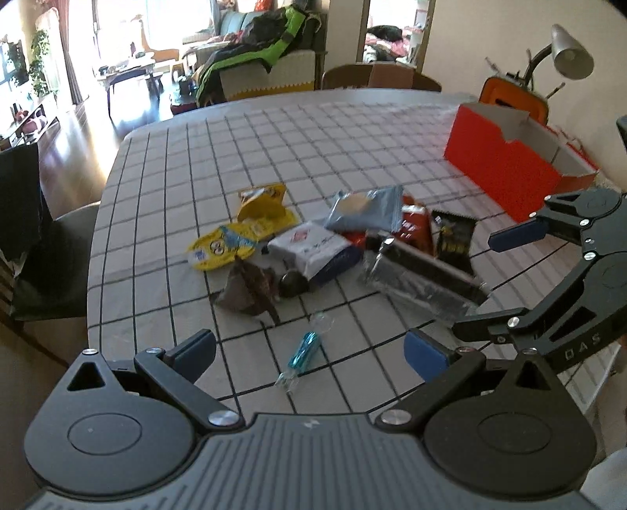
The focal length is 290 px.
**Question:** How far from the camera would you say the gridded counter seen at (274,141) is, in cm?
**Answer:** approximately 44.9cm

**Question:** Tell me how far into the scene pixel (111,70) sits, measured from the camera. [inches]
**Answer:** approximately 84.8in

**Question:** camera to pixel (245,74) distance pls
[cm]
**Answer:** approximately 159.5cm

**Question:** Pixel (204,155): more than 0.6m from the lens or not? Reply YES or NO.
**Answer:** NO

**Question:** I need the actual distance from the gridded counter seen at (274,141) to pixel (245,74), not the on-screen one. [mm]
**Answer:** approximately 1572mm

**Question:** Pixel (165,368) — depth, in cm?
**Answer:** approximately 7.7cm

